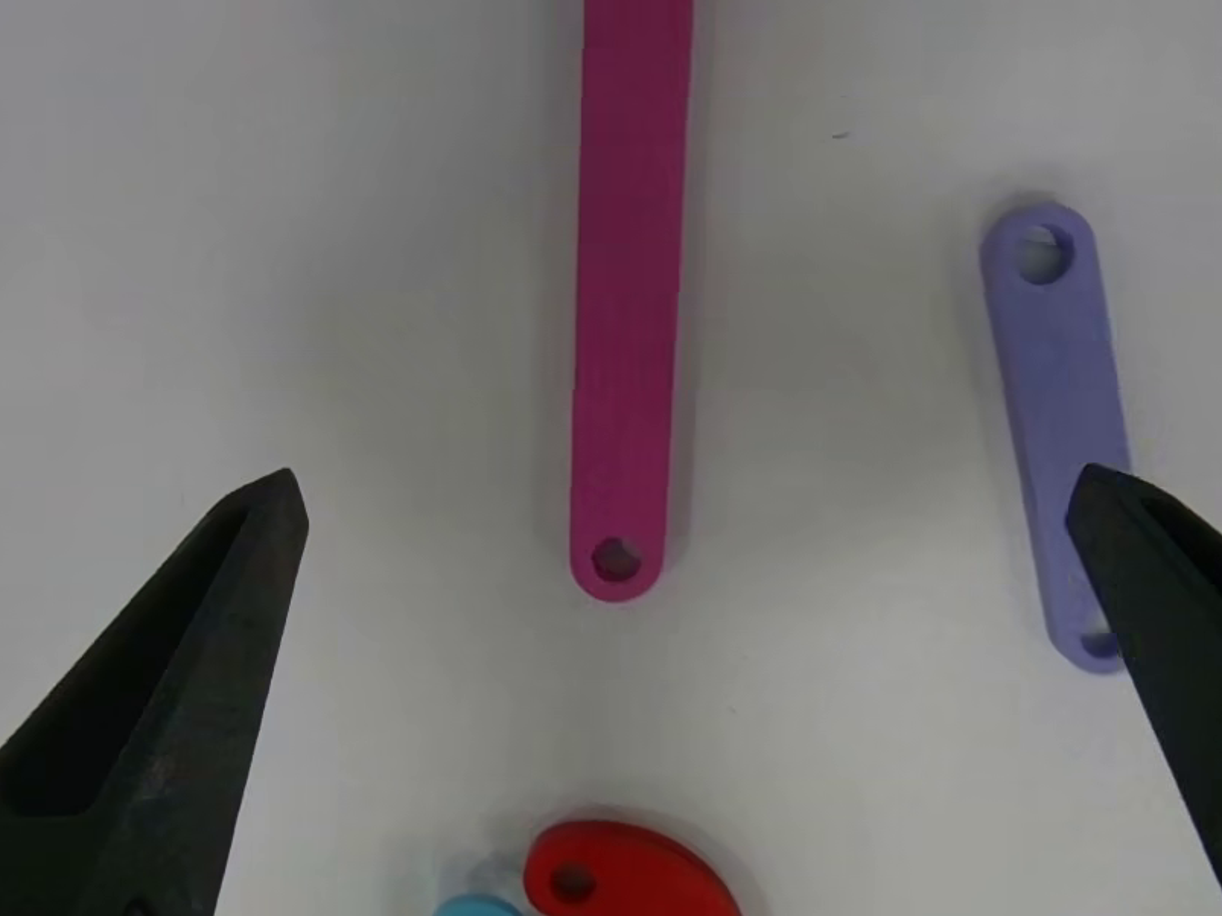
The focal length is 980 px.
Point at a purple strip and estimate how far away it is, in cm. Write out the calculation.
Location: (1056, 411)
Edge pixels: (1014, 447), (1125, 428)
Size in the image = √((1125 - 1014)² + (447 - 428)²) = 113 px
Actual size ≈ 2.0 cm
Distance = focal length · actual size / size in the image = 980 · 2.0 / 113 = 17.3 cm
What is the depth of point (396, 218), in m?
0.177
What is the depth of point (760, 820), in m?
0.202
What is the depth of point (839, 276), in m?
0.176
